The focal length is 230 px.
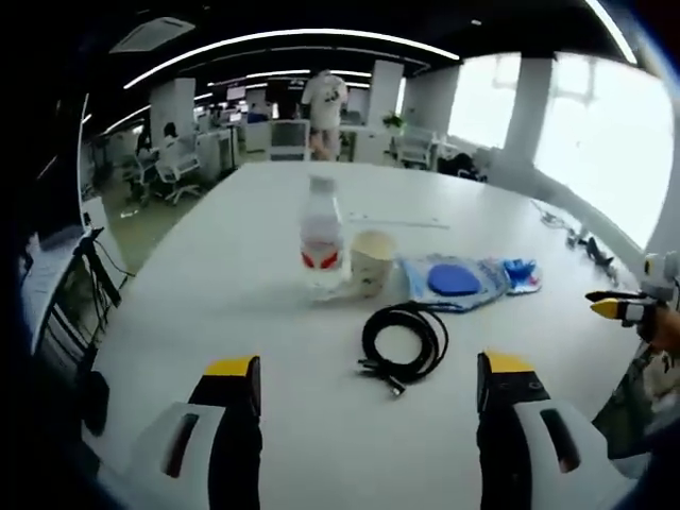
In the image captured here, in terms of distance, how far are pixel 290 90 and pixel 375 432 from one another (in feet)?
11.296

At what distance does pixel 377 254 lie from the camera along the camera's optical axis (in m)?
0.316

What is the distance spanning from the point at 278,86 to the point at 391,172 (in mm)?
2701

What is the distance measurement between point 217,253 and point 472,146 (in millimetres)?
3959

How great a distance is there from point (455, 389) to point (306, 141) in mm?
2359

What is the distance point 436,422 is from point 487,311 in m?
0.217

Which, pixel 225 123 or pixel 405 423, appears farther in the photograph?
pixel 225 123

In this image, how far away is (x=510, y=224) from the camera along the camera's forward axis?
68.3 cm

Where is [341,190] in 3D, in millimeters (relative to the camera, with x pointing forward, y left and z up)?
(684, 63, 223)

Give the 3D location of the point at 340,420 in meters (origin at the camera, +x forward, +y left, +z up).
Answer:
(0.194, 0.022, -0.165)

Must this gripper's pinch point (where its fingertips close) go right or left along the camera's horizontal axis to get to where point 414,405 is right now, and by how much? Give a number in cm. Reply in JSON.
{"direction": "right", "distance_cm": 6.3}

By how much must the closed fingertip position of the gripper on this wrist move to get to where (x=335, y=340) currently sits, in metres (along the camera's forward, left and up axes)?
(0.151, 0.031, -0.050)

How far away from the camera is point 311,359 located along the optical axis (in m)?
0.249

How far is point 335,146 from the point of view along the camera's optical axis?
2475 millimetres

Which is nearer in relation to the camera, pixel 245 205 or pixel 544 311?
pixel 544 311

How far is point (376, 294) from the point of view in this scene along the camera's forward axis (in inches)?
13.43

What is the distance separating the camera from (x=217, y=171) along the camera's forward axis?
273.0cm

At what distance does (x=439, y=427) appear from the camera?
0.622 feet

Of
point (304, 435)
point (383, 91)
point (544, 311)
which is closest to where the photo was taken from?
point (304, 435)

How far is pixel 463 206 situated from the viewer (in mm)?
730

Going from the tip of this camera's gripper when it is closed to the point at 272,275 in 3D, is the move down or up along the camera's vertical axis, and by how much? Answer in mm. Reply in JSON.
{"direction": "up", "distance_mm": 28}

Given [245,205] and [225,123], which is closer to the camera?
[245,205]

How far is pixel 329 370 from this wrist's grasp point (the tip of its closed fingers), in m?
0.143

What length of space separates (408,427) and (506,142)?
3.379 meters

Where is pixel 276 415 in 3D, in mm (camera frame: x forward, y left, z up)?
(185, 89, -162)

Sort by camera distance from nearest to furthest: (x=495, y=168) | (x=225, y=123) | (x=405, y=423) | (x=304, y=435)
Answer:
(x=304, y=435)
(x=405, y=423)
(x=495, y=168)
(x=225, y=123)

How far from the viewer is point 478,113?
2758 millimetres
